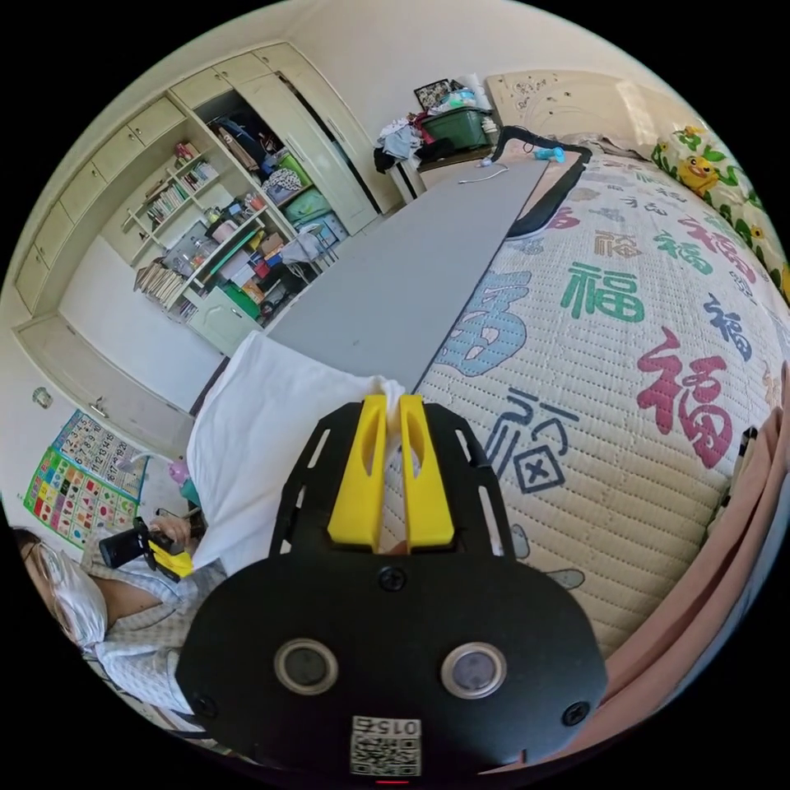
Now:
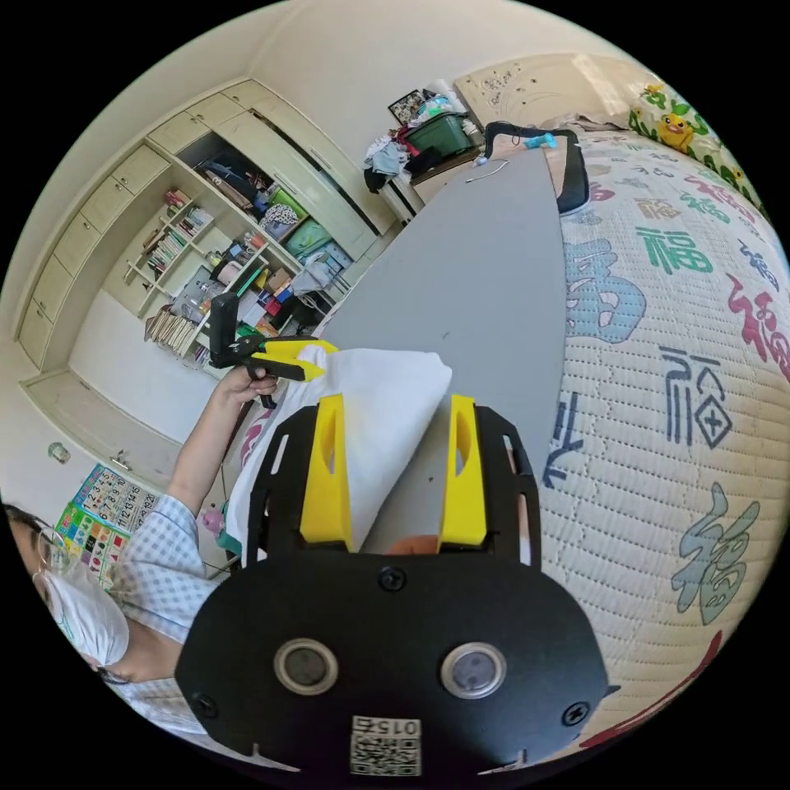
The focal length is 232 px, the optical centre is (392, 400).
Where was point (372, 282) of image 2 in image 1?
[333, 276]
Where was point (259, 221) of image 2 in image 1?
[262, 184]
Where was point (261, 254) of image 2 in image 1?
[258, 217]
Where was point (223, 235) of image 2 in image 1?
[225, 192]
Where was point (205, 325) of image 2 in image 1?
[193, 280]
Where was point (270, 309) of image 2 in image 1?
[259, 271]
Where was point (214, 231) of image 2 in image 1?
[217, 187]
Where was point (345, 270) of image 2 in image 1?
[339, 243]
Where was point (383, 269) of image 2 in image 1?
[346, 265]
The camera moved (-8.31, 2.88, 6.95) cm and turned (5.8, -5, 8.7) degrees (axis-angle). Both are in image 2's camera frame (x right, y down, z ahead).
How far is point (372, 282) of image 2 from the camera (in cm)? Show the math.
Same point in image 1: (333, 276)
Lens distortion: too large to triangulate
Depth ≈ 42.1 cm
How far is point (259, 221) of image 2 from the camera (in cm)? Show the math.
Same point in image 1: (262, 184)
Lens distortion: too large to triangulate
Depth ≈ 138.3 cm
